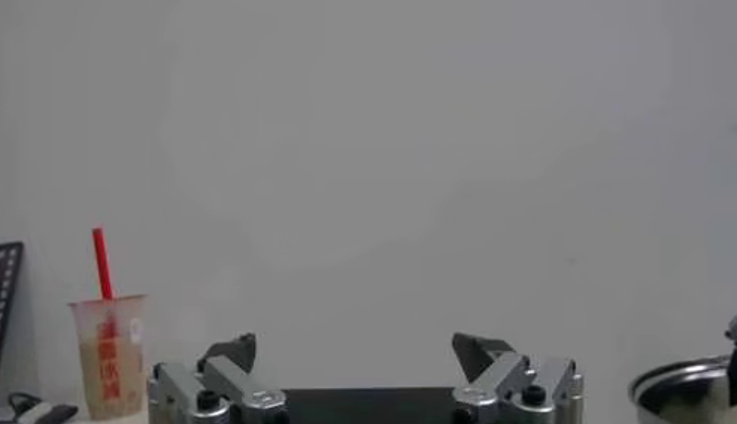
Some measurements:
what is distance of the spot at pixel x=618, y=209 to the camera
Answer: 65.1 cm
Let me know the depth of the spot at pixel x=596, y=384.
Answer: 63.6 cm
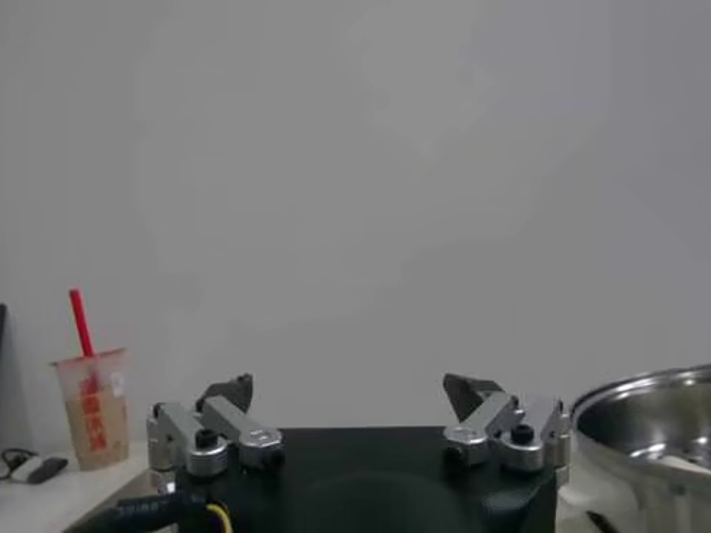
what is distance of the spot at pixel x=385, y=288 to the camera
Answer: 67.9 cm
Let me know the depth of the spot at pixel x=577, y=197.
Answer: 66.6 cm
